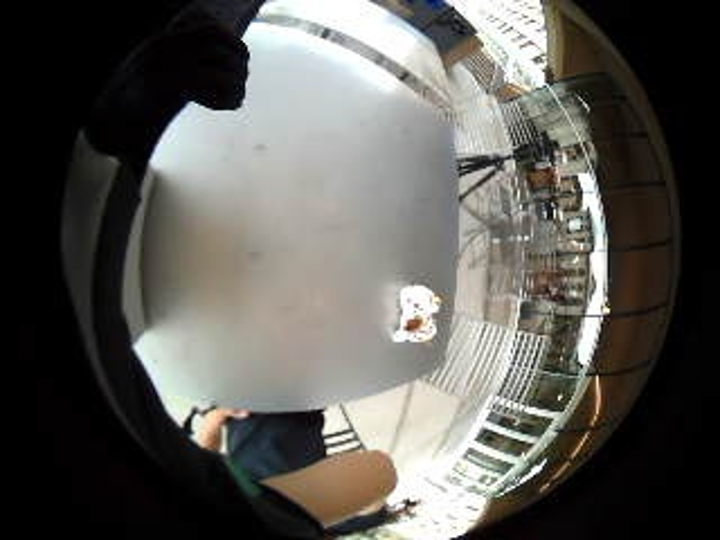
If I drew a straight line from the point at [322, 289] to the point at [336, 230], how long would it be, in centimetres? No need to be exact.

13

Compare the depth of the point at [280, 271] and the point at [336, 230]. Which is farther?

point at [336, 230]

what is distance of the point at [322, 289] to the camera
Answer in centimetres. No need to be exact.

35

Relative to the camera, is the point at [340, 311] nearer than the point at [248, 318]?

Nope.

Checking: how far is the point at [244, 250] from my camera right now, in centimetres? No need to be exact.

26

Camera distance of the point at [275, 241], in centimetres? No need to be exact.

29

